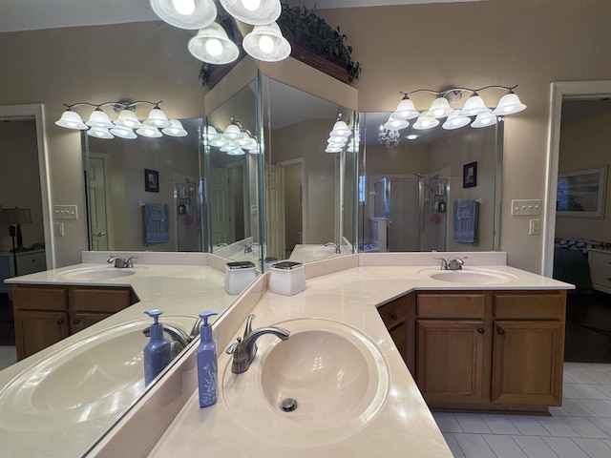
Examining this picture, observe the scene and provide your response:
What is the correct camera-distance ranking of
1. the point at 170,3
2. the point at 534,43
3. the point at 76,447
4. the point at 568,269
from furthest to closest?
the point at 568,269 > the point at 534,43 > the point at 170,3 > the point at 76,447

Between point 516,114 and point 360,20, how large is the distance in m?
1.35

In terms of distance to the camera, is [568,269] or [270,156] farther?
[568,269]

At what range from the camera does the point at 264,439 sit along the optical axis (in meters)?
0.50

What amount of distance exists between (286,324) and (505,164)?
6.66 ft

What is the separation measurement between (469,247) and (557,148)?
0.94 metres

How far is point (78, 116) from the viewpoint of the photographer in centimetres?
55

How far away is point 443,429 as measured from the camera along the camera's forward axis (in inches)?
56.8

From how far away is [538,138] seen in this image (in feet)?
6.28

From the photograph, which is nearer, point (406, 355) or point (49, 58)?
point (49, 58)

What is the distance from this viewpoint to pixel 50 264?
48cm

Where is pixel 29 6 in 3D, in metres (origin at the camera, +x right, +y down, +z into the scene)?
(-0.45, -0.36, 0.42)

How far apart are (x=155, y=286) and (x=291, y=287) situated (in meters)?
0.69

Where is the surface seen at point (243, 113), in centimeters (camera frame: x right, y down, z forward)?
(-32, -61, 135)

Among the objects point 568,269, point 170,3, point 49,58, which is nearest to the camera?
point 49,58

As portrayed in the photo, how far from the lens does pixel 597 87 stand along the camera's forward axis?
1.86 m

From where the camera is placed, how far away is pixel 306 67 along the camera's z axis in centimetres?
162

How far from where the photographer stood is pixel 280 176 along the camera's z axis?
1.54 m

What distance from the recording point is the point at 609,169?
340cm

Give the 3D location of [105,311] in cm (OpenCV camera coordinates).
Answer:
(-44, 18, 57)

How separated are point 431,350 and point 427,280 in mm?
405

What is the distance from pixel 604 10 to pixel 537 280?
200 cm

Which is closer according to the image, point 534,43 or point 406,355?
point 406,355
